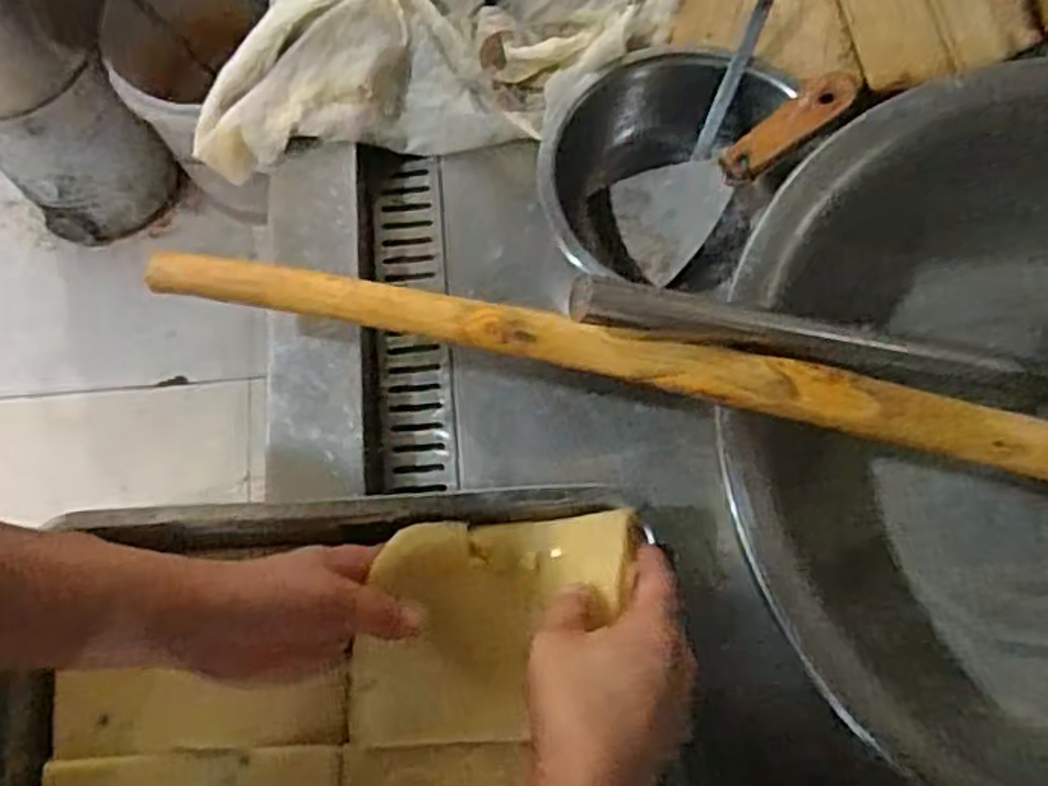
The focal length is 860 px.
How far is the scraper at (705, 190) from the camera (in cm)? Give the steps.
Opposite edges: (638, 277), (842, 74)
True size ≈ 20.5 cm
Size in the image = √((842 − 638)² + (277 − 74)²) = 288 px
Distance = focal length × true size / size in the image = 860 × 20.5 / 288 = 61.2 cm
